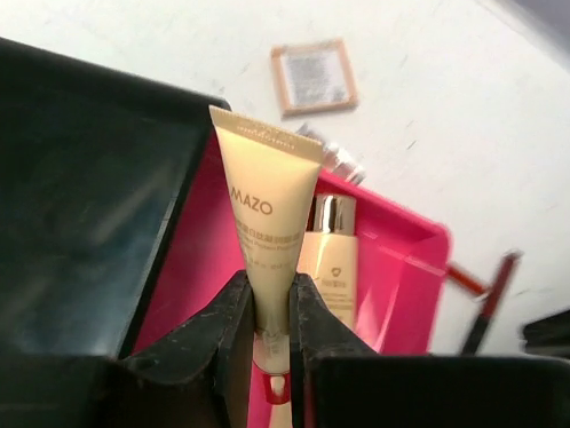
From the viewpoint of this photo, pixel column 408, row 232 is 10.7 in away.
The straight-line distance between the tan tube @ column 268, row 188 and pixel column 408, row 232 is 7.3 in.
Along the camera's viewing axis, the tan tube @ column 268, row 188 is 4.2 in out.
Of the two, pixel column 302, row 298 and pixel column 101, row 54, the farther is pixel column 101, row 54.
Measured in 3D, the distance from pixel column 124, row 227 to pixel column 53, row 1 is 14.3 in.
